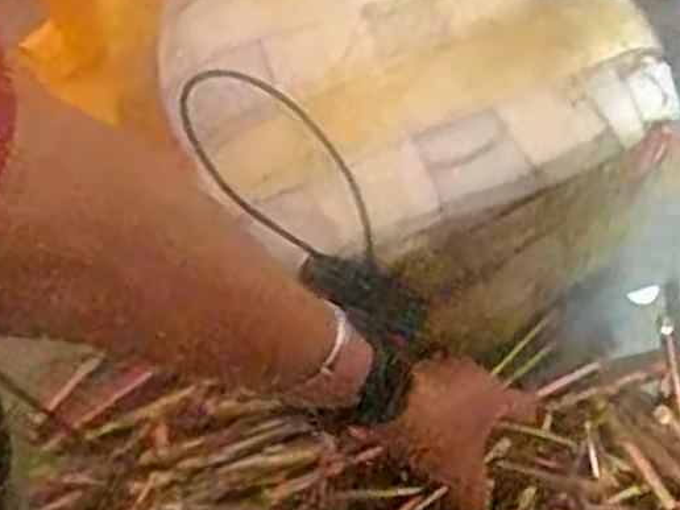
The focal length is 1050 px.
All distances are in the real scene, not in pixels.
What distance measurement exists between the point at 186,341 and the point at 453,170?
172 mm

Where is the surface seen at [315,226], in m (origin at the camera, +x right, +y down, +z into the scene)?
(-0.013, -0.017, 0.624)

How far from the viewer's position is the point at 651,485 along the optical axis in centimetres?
63.8

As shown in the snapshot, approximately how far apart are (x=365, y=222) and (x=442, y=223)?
4.5 cm

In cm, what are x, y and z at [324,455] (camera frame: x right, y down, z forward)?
(-0.8, 11.9, 63.5)

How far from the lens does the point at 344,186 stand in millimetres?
611

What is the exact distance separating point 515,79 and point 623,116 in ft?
0.223

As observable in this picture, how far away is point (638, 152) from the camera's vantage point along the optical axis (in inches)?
25.25

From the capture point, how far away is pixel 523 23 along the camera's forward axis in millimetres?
629

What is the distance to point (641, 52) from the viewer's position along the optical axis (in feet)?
1.959

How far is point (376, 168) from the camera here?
0.605 meters

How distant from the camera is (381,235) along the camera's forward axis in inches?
24.26

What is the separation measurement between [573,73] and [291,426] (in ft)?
0.878

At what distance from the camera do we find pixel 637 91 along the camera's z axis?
592mm

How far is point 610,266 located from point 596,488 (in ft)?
0.571

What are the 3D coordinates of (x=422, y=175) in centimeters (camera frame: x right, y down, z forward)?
(4.7, -4.5, 60.2)

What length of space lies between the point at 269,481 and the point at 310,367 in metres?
0.132

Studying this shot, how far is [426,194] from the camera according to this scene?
0.605 m
